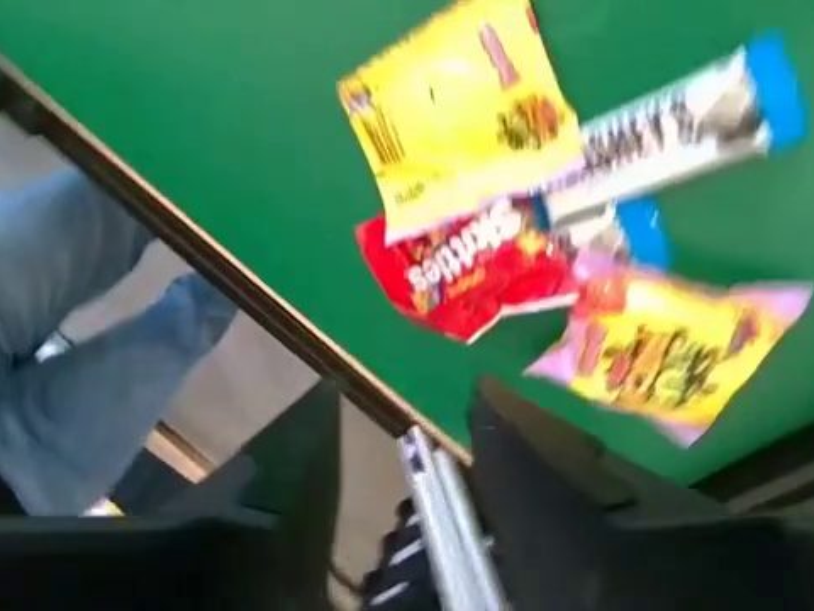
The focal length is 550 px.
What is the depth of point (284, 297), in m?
0.292
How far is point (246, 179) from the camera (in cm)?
26.7
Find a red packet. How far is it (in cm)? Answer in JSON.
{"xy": [482, 270], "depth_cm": 22.9}
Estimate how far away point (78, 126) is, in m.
0.295
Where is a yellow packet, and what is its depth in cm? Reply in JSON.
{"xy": [460, 112], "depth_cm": 20.3}
